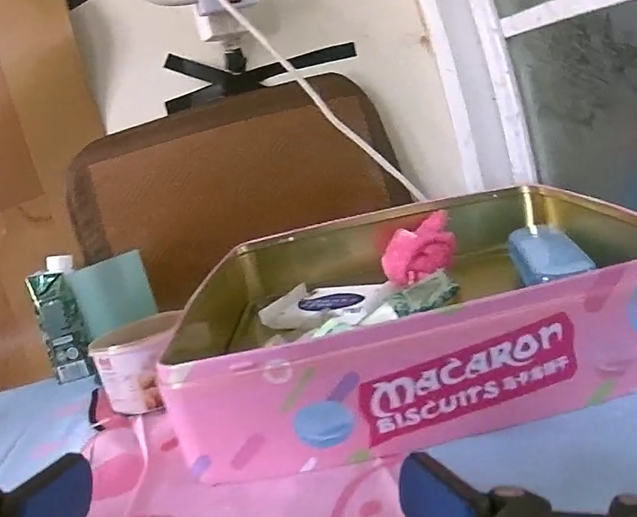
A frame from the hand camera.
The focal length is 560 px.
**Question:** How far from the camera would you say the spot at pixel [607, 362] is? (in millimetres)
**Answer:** 233 millimetres

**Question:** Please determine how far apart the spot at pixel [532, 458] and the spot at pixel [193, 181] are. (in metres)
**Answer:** 0.427 metres

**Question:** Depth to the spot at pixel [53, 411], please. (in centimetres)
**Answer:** 40.7 centimetres

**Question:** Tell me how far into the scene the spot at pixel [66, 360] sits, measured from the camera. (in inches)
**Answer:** 19.6 inches

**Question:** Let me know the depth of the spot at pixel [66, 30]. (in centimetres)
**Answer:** 50.3 centimetres

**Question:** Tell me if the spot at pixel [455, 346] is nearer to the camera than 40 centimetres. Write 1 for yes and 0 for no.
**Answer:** 1

